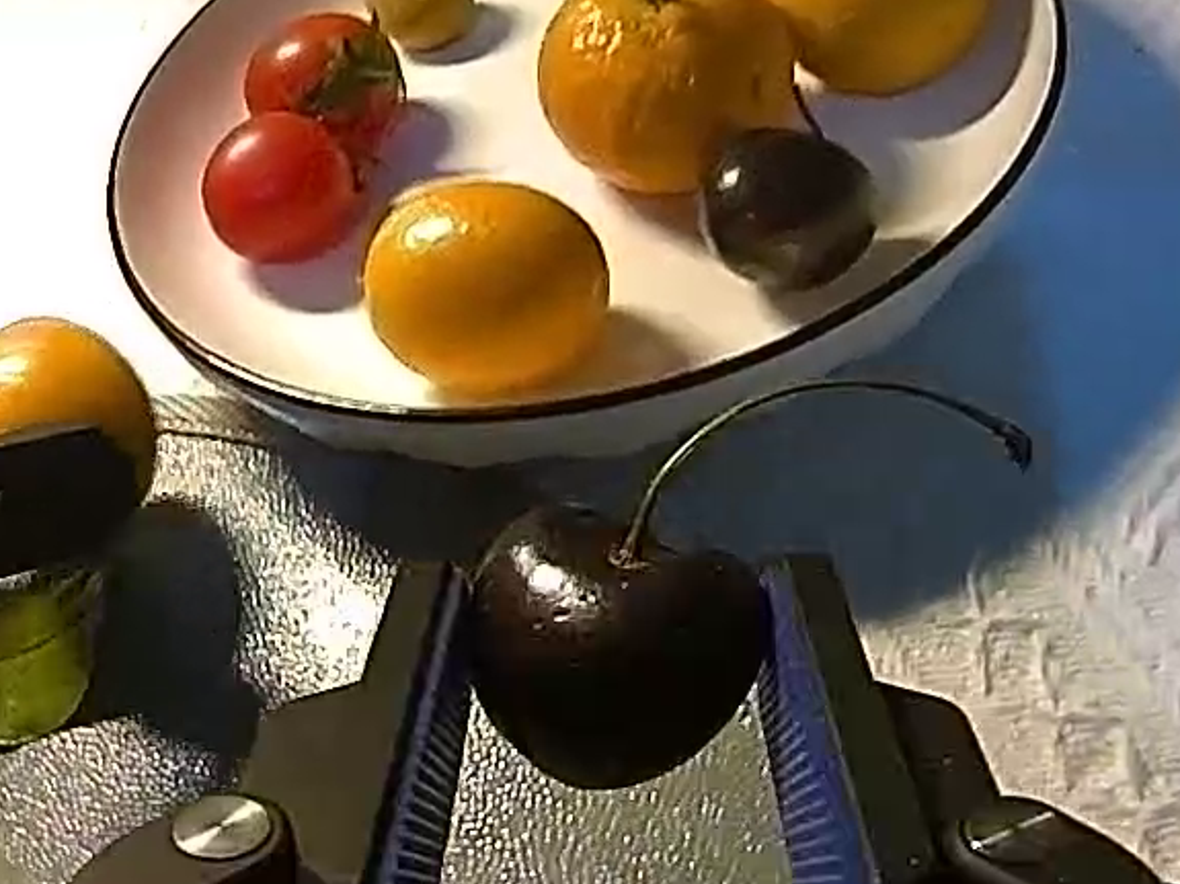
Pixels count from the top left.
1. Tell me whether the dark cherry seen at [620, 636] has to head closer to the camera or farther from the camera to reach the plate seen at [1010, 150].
Farther.
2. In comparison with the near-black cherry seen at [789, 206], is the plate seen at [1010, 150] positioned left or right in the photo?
Right.
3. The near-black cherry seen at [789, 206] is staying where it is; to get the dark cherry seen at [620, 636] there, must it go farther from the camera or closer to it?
Farther.
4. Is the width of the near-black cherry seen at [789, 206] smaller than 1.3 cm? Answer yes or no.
No.
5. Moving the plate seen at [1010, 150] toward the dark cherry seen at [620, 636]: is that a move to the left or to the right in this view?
Left.
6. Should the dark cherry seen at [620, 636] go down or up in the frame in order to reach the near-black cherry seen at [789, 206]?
Up.
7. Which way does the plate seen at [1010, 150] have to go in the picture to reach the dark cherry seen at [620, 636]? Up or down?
Down.
